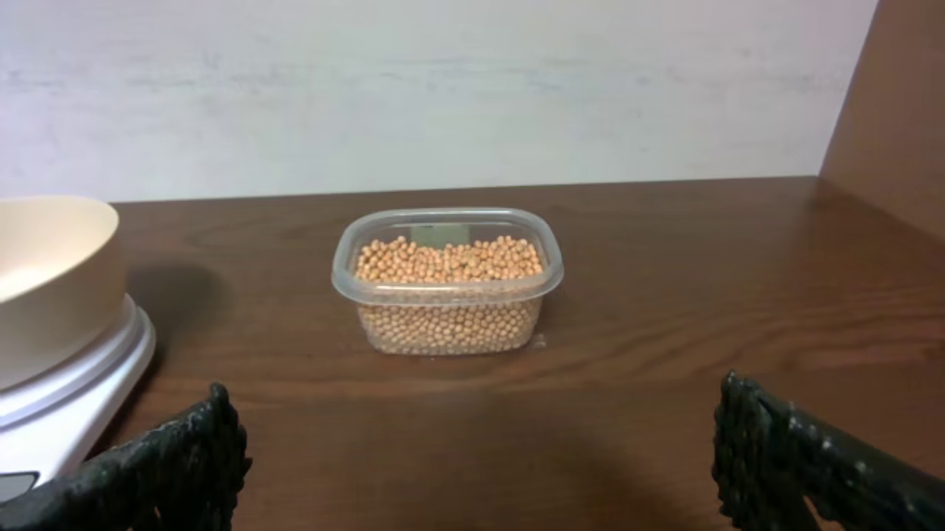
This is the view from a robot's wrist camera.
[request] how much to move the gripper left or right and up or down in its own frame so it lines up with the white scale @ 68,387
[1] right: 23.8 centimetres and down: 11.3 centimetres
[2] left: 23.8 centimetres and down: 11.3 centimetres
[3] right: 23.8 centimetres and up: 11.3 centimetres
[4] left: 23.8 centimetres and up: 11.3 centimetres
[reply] 2
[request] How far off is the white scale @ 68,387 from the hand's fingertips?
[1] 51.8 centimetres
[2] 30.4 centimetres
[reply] 2
